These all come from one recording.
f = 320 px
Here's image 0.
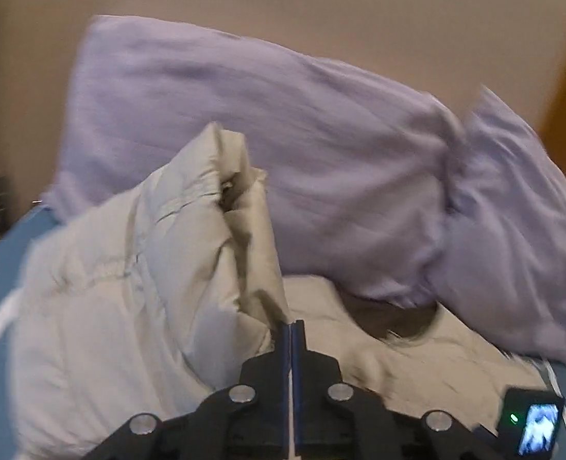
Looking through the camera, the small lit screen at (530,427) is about 130 mm away.
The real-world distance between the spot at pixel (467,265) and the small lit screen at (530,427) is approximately 331 mm.
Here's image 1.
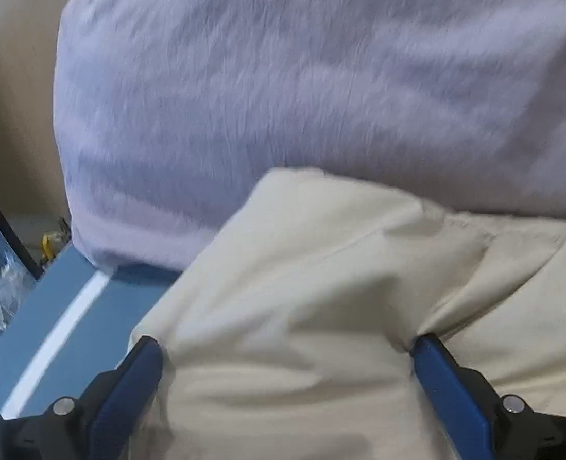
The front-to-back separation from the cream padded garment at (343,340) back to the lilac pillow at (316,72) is 53 mm.
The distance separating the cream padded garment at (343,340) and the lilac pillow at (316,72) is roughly 137 mm.
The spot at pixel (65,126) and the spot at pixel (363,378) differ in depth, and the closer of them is the spot at pixel (363,378).
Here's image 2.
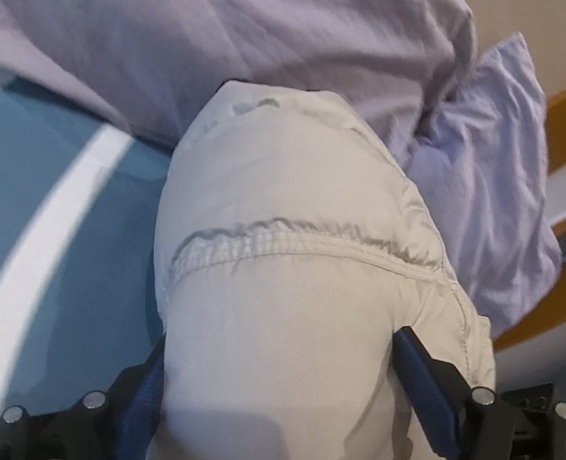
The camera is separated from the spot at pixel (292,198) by 112 mm.
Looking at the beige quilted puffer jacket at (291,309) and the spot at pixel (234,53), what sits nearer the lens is the beige quilted puffer jacket at (291,309).
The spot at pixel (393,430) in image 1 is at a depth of 93 mm.
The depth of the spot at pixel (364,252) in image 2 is 115 mm.
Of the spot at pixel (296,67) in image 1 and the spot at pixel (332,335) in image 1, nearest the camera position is the spot at pixel (332,335) in image 1.
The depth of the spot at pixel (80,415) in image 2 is 60 mm.
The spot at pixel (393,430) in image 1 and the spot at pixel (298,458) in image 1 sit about 36 mm from each other.
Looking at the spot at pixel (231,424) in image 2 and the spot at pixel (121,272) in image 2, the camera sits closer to the spot at pixel (231,424) in image 2.
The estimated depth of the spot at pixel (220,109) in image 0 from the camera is 370 mm.
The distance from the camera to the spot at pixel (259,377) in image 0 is 84 mm.
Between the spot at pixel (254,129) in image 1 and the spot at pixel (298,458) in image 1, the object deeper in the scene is the spot at pixel (254,129) in image 1.
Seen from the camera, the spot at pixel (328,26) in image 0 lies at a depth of 411 mm.
